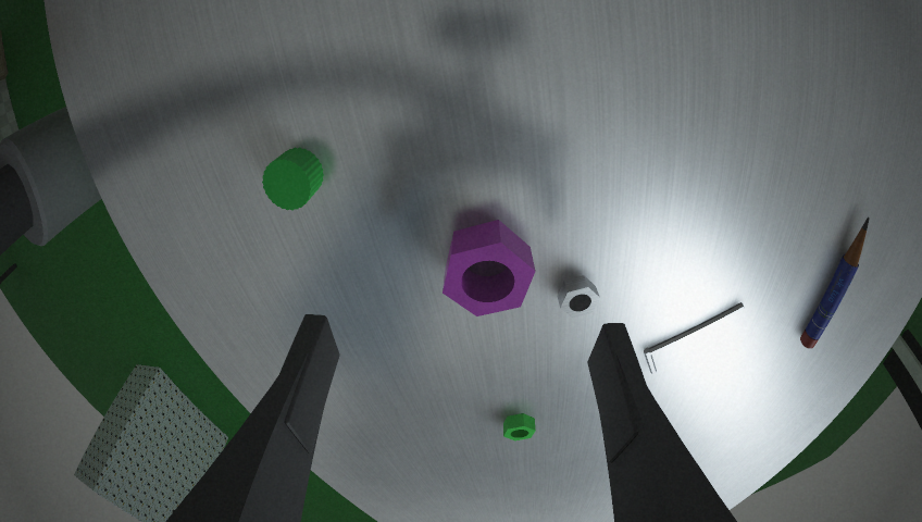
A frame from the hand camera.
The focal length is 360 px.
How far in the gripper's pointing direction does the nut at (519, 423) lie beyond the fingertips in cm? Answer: 3.7
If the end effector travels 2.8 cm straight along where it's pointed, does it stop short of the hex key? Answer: yep
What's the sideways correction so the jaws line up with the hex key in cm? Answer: right 12.4
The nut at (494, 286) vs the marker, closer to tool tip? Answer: nut
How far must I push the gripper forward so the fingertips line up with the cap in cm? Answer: 3.8
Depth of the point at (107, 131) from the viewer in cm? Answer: 11.4
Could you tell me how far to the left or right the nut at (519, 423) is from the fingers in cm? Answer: right 3.6
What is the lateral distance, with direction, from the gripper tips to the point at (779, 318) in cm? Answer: right 20.5
